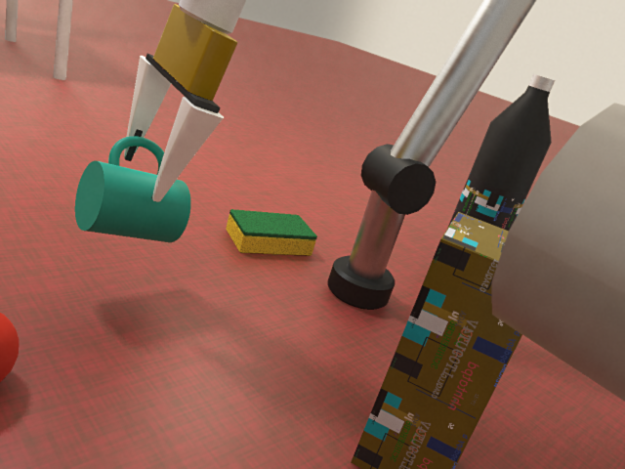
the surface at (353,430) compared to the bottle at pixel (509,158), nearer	The surface at (353,430).
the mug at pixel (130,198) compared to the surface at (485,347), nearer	The surface at (485,347).
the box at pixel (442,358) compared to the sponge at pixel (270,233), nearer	The box.
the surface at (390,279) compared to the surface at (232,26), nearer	The surface at (232,26).
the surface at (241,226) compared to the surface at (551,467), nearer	The surface at (551,467).
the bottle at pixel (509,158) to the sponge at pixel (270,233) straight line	34.4 cm.
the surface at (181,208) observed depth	52.3 cm.
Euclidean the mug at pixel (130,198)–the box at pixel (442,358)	30.4 cm.
